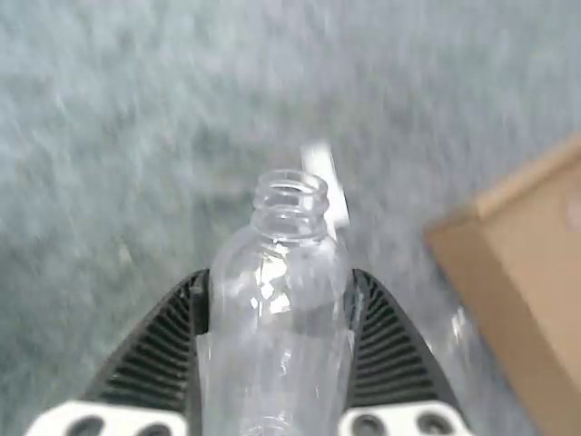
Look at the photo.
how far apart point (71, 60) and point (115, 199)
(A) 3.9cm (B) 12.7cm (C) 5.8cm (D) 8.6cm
D
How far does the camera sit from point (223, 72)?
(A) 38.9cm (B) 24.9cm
B
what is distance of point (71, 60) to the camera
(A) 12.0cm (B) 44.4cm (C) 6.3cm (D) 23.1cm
D
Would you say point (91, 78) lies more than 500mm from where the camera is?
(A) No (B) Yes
A
